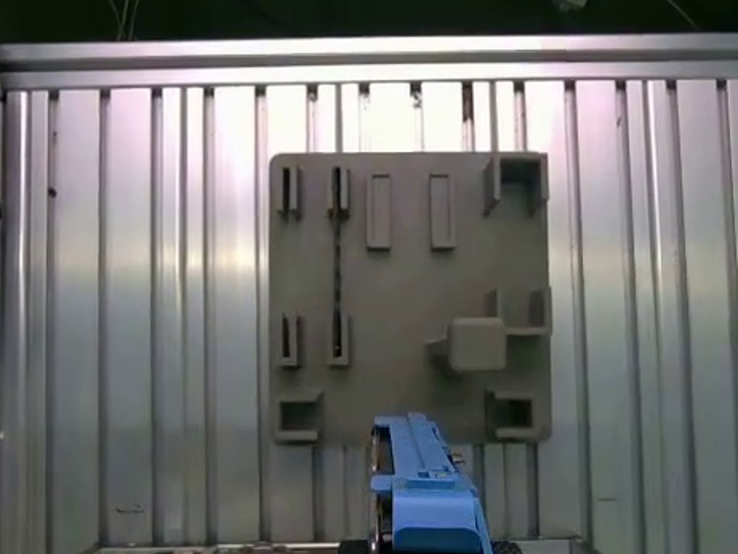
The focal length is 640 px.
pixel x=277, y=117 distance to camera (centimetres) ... 50.0
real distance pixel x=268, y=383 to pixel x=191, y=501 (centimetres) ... 10.4
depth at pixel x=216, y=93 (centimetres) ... 50.3
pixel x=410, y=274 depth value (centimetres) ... 47.2
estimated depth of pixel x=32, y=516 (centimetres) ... 46.3
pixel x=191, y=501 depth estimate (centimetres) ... 46.3
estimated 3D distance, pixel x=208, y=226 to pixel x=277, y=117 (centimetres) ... 9.9
